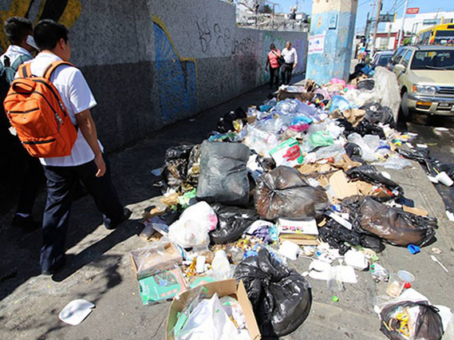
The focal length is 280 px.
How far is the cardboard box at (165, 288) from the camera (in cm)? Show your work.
Endpoints: (139, 294), (184, 279)
Physical span ≈ 37.3 cm
Span in pixels = sqrt((184 - 139)^2 + (294 - 279)^2) = 47 px
Depth = focal length * physical span / span in pixels = 280 * 37.3 / 47 = 222.2 cm
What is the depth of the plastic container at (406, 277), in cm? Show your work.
Endpoints: (397, 271), (413, 281)
Physical span ≈ 15.3 cm
Span in pixels = sqrt((413 - 397)^2 + (281 - 271)^2) = 19 px
Depth = focal length * physical span / span in pixels = 280 * 15.3 / 19 = 225.5 cm
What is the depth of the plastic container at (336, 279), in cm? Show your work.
Endpoints: (331, 266), (338, 292)
Physical span ≈ 21.4 cm
Span in pixels = sqrt((338 - 331)^2 + (292 - 266)^2) = 27 px
Depth = focal length * physical span / span in pixels = 280 * 21.4 / 27 = 221.9 cm
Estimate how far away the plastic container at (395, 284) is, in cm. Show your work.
Endpoints: (399, 276), (391, 297)
Physical span ≈ 16.8 cm
Span in pixels = sqrt((399 - 391)^2 + (297 - 276)^2) = 22 px
Depth = focal length * physical span / span in pixels = 280 * 16.8 / 22 = 213.8 cm
